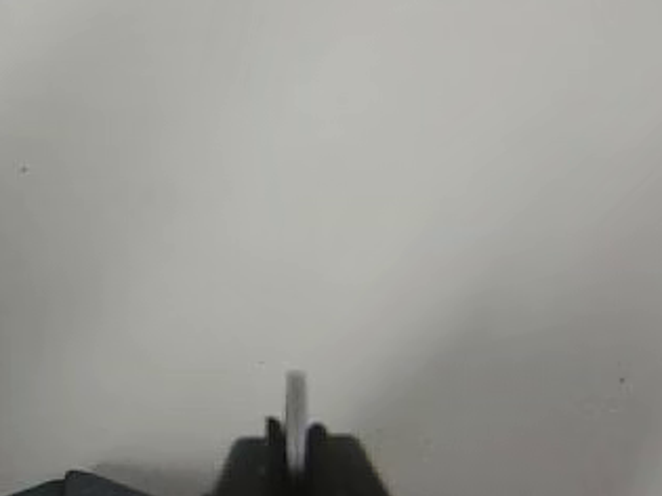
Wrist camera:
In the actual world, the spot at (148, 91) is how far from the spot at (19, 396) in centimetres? Around 10.3 cm.
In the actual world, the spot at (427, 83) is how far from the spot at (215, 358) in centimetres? Around 10.9 cm.
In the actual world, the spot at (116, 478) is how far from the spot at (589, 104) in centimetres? Around 17.6 cm.
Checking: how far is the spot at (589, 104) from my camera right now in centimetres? Roughly 31.5 cm from the viewpoint.
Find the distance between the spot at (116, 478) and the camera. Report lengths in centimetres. Looks like 26.7 cm.
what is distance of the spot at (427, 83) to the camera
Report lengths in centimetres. About 32.0 cm from the camera.
